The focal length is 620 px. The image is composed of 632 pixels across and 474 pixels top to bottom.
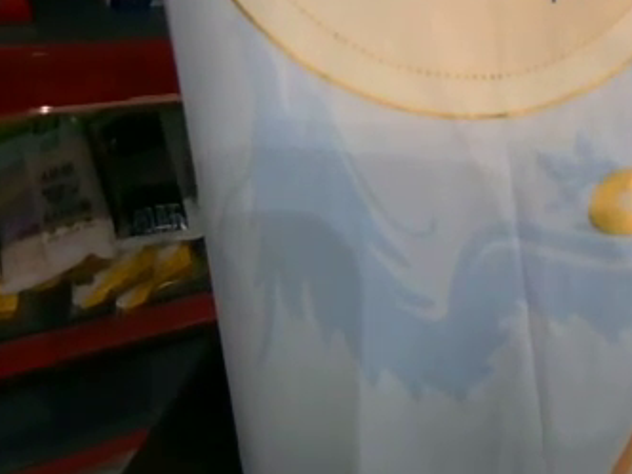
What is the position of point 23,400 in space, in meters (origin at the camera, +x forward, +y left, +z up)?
(1.006, 0.431, -0.248)

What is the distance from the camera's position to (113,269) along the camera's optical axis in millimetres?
675

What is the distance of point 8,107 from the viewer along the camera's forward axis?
35.4cm

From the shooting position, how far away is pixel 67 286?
27.29 inches

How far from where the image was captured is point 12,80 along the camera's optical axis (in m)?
0.349

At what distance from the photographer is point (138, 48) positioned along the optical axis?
36.3cm

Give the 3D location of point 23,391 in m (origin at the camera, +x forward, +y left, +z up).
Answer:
(1.010, 0.432, -0.235)

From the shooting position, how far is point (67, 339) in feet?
2.267

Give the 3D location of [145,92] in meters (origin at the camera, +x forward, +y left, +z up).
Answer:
(0.375, 0.094, 0.082)

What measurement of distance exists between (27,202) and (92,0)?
0.364m

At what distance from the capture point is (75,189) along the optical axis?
2.218 ft

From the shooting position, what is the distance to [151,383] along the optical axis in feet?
3.446

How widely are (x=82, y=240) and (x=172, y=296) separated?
0.108 meters

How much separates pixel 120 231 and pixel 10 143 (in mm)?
160

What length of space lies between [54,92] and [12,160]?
38.3 cm

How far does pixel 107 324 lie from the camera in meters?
0.699
